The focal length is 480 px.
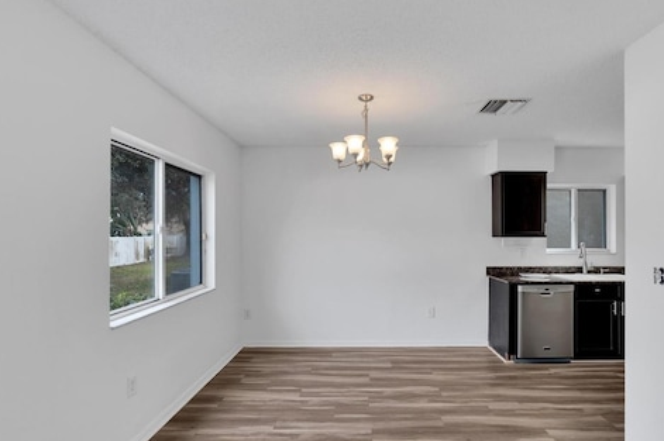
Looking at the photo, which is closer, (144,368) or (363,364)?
(144,368)

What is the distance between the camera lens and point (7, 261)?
2.03 metres

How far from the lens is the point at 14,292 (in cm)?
206

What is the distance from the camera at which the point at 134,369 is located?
10.3 ft

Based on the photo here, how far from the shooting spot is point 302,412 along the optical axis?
12.1ft

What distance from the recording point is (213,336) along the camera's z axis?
4.85 meters

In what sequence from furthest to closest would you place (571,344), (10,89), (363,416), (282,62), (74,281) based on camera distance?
1. (571,344)
2. (363,416)
3. (282,62)
4. (74,281)
5. (10,89)

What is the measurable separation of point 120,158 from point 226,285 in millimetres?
2284

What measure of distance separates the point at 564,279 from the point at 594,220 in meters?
1.35

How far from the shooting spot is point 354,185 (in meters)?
5.87

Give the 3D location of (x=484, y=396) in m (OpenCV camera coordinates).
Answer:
(1.28, 1.48, 3.96)

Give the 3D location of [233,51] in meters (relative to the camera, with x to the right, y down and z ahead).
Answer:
(-0.56, -0.98, 2.85)

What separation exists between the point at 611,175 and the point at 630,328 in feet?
12.6

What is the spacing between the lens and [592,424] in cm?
334

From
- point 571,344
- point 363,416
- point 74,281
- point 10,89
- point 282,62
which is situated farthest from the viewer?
point 571,344

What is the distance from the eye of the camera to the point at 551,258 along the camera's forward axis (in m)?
5.77

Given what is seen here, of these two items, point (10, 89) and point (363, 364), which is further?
point (363, 364)

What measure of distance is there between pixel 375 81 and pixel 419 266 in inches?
118

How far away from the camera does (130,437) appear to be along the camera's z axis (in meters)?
3.06

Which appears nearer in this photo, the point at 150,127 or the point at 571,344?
the point at 150,127

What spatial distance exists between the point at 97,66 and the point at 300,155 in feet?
10.9

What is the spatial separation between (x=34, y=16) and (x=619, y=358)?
224 inches

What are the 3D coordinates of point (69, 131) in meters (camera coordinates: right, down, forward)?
(-1.28, -0.44, 2.47)
